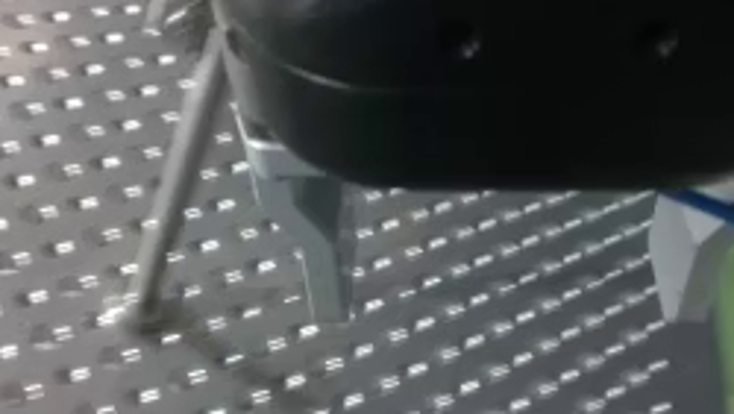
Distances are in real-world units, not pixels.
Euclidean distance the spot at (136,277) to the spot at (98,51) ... 5 in
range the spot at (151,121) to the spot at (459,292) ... 5 in
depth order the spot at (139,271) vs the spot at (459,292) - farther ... the spot at (459,292)
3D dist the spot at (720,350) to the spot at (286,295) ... 7 in
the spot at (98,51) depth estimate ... 14 in
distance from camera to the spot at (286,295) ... 12 in
